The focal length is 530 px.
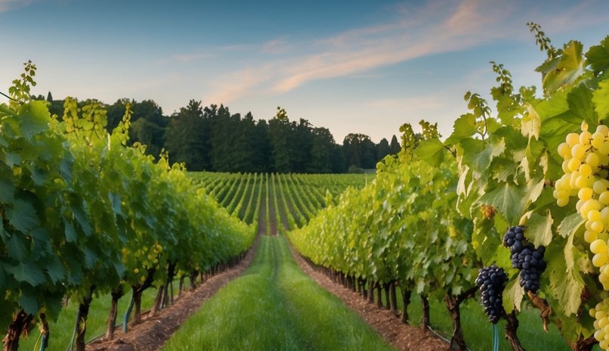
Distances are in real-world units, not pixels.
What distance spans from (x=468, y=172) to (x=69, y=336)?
716 centimetres

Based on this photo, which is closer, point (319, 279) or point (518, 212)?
point (518, 212)

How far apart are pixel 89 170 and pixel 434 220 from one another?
14.0 ft

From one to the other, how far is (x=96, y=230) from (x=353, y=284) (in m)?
13.3

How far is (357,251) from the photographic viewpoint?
11.7m

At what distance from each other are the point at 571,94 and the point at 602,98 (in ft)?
0.92

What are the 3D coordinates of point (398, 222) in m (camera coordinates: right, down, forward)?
(1.38, 0.72, 8.19)

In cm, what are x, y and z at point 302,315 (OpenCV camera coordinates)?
(-6, 278, 1048)

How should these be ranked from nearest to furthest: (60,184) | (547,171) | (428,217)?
(547,171), (60,184), (428,217)

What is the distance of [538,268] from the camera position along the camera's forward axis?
2632 mm

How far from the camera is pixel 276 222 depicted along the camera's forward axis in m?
63.7

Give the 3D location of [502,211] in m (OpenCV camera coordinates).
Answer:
(0.90, 0.17, 2.59)

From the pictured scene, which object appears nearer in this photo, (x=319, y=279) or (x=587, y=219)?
(x=587, y=219)

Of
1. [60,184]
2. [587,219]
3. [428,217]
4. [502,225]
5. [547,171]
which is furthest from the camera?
[428,217]

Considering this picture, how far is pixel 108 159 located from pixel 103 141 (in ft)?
1.35

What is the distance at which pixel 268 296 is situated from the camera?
1258 cm

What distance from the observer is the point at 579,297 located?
2428 millimetres

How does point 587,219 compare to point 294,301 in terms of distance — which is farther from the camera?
point 294,301

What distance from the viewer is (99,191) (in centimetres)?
510

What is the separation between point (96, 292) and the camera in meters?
5.94

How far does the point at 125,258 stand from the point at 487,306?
4.94 meters

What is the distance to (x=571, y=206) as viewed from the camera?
8.02 ft

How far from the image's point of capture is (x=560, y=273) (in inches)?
102
